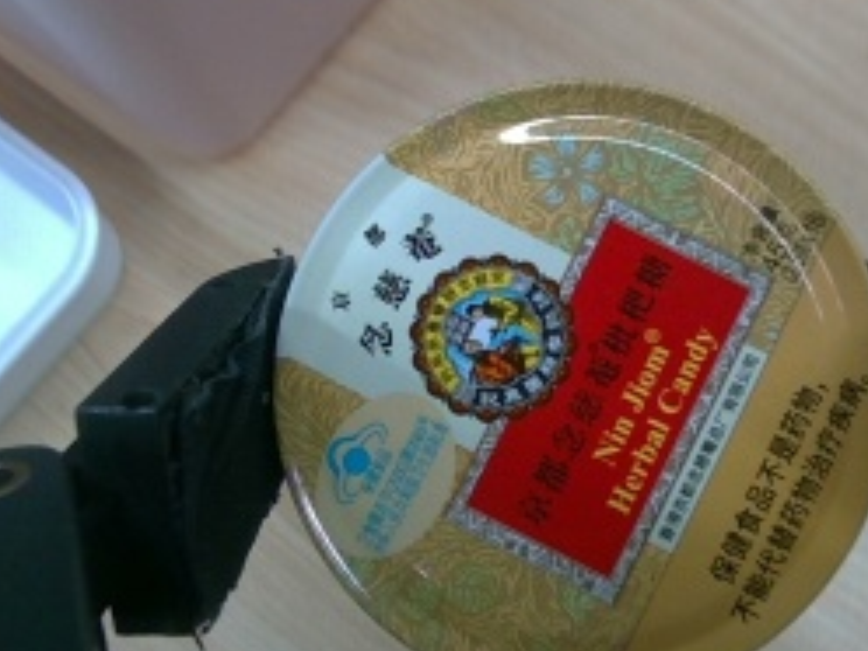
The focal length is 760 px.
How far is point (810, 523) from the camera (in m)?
0.079
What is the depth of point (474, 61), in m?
0.261
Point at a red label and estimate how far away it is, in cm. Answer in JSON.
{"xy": [579, 456], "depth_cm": 7.9}
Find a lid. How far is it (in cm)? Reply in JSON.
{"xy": [582, 393], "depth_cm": 7.9}
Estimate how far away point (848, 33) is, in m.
0.267
